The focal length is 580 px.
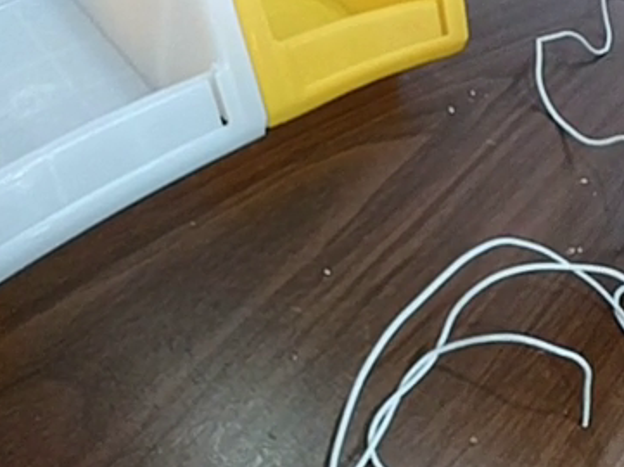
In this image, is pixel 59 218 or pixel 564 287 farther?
pixel 564 287

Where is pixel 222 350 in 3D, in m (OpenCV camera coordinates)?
(-0.030, 0.037, 0.186)

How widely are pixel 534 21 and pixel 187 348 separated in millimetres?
306

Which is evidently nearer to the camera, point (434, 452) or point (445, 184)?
point (434, 452)

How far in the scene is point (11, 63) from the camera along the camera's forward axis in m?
0.242

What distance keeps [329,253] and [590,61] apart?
24.3 cm

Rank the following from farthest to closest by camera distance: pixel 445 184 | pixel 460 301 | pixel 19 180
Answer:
pixel 445 184, pixel 460 301, pixel 19 180

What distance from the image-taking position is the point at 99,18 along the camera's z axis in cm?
25.8

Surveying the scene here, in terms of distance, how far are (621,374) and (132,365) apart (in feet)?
0.608

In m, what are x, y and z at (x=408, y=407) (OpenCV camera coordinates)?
(0.032, 0.058, 0.185)

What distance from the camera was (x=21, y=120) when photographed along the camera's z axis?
0.224m

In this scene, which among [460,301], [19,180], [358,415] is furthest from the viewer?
[460,301]

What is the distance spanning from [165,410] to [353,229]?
9.8cm

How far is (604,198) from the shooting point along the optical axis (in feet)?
0.864

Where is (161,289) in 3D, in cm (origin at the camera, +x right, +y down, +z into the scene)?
(-5.2, 1.8, 19.5)

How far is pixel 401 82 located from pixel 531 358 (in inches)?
5.89

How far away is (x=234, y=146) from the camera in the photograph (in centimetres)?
20.1

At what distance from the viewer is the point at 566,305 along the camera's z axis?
8.70 inches

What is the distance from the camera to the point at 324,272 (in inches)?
8.26

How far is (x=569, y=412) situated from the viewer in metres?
0.193

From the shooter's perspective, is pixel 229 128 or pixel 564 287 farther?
pixel 564 287

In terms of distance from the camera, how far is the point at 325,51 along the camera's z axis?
0.216 m

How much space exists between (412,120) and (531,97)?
0.269ft
